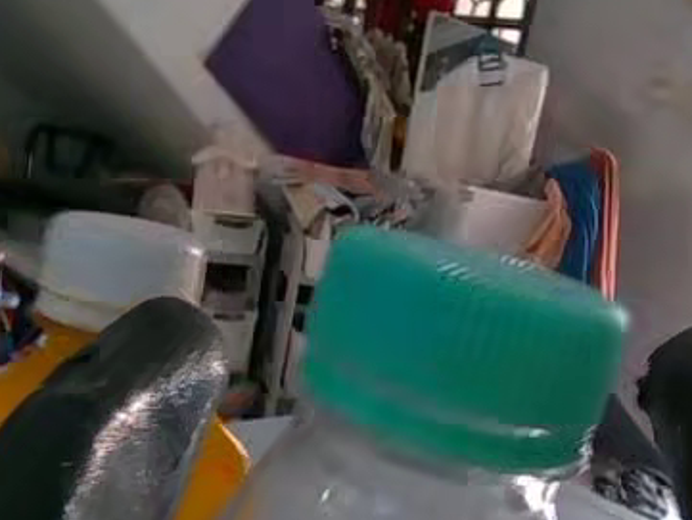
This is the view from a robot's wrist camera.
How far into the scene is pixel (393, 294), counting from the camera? Estimated at 82 millimeters.
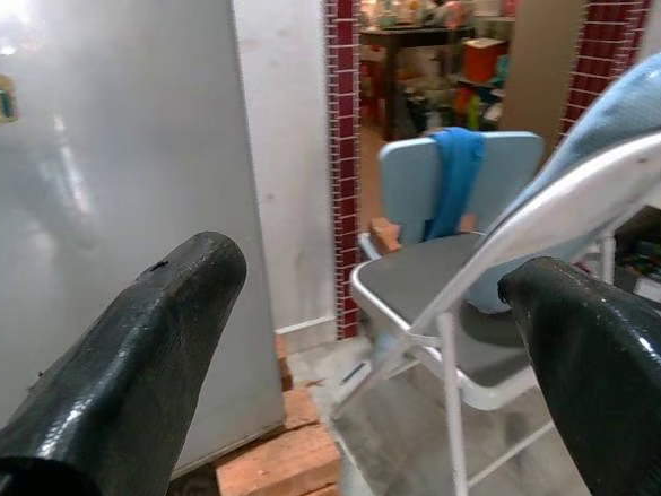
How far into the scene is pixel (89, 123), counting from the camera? Estimated at 492 millimeters.
